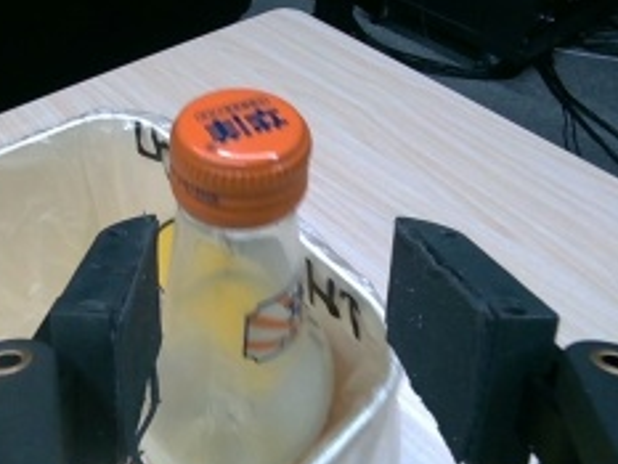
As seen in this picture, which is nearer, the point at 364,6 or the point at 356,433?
the point at 356,433

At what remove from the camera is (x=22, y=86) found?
122.4 cm

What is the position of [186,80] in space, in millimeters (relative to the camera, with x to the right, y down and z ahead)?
(-108, -134, 497)

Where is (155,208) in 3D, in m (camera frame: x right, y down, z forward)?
(-0.066, -0.010, 0.239)

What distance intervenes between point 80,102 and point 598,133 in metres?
1.470

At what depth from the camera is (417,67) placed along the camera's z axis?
5.669 ft

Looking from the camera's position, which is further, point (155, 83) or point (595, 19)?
point (595, 19)

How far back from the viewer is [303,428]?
0.510 feet

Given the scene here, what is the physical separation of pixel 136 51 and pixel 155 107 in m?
1.030

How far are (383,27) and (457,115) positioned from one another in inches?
58.21

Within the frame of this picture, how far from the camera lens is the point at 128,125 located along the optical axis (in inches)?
8.65

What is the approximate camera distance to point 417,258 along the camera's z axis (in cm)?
9.3

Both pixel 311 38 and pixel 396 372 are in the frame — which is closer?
pixel 396 372

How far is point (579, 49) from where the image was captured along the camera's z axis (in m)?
1.901

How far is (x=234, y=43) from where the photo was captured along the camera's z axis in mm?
549

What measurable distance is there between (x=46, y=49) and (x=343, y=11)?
79.1 cm

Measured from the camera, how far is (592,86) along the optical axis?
175.1 cm

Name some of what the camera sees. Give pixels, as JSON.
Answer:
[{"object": "orange cap", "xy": [240, 149]}]
